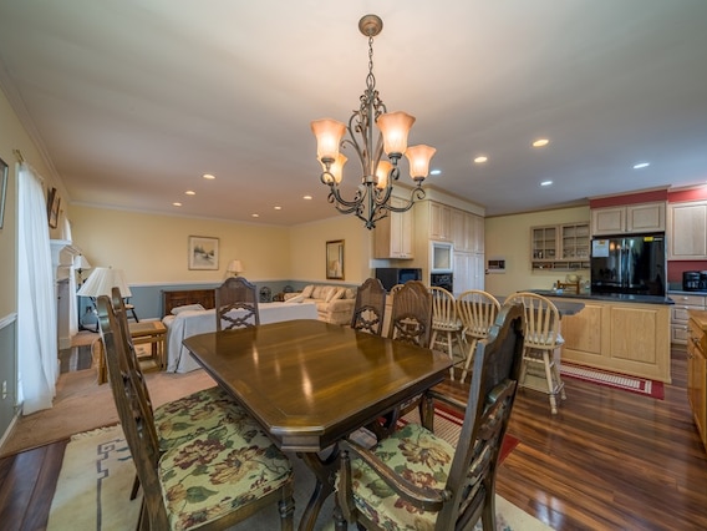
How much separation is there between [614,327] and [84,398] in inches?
231

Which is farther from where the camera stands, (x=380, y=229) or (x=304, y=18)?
(x=380, y=229)

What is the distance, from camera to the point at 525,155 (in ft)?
10.1

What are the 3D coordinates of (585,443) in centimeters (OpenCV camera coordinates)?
(170, 130, 199)

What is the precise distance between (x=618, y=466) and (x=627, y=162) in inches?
129

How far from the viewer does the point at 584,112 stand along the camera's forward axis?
2.21 metres

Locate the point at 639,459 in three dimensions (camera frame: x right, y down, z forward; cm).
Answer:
(192, 129, 180)

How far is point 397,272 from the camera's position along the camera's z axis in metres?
4.59

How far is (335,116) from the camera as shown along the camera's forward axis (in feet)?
7.86

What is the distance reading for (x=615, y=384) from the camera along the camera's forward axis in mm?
2942

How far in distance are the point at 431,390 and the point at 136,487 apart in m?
1.70

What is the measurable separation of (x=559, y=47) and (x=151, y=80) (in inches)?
101

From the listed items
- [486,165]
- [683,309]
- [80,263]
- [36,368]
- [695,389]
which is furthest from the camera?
[80,263]

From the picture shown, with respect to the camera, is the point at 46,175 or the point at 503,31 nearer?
the point at 503,31

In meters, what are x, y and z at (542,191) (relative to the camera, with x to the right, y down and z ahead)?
(3.10, -1.21, 4.48)

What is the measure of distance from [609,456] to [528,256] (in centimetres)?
491

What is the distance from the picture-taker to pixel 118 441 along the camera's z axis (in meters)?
2.20

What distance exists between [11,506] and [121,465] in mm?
451

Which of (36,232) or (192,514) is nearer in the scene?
(192,514)

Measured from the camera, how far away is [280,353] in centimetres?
173

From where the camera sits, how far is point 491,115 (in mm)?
2291

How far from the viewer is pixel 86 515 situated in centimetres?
155

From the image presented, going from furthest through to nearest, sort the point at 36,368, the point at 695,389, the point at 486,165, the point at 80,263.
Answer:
the point at 80,263, the point at 486,165, the point at 36,368, the point at 695,389
